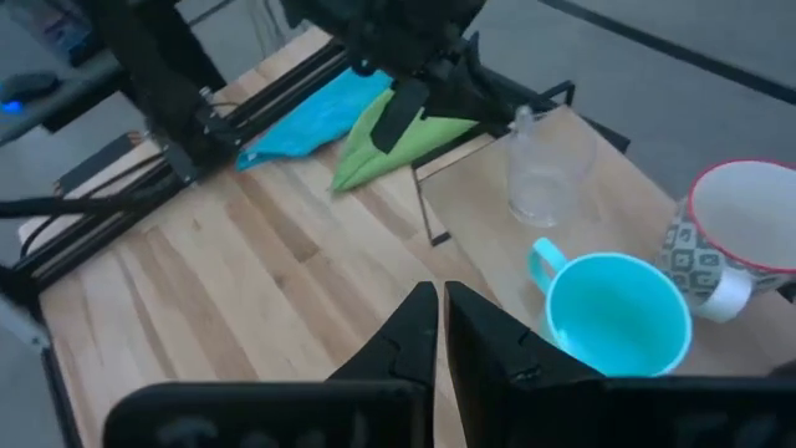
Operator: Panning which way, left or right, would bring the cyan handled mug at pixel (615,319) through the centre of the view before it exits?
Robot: right
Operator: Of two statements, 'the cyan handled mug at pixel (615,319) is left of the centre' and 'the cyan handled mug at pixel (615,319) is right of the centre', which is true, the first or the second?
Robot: the second
